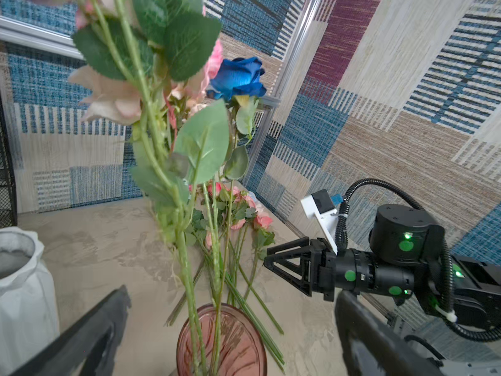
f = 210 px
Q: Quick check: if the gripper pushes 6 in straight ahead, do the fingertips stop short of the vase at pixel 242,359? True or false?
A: False.
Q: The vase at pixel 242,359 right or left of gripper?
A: Right.
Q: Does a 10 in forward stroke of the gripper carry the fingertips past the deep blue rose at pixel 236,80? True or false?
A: True.
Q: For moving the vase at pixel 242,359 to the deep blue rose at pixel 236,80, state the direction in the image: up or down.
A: Up.
